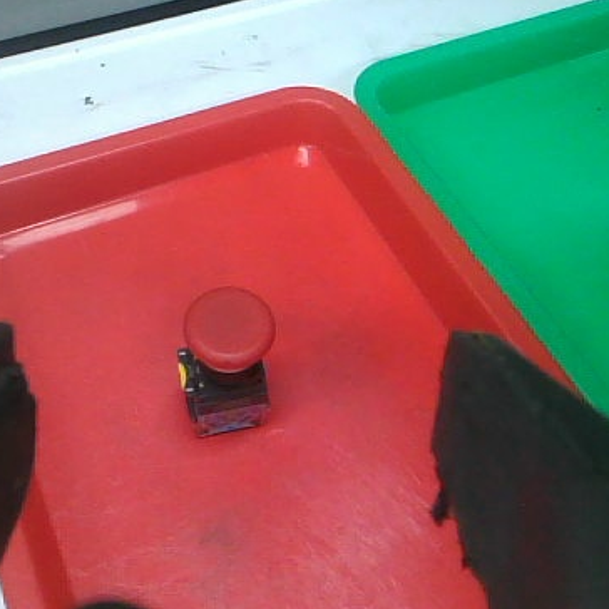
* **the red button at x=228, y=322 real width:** 3.6cm
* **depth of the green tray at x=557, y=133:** 53.3cm
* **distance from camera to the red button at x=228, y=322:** 33.9cm
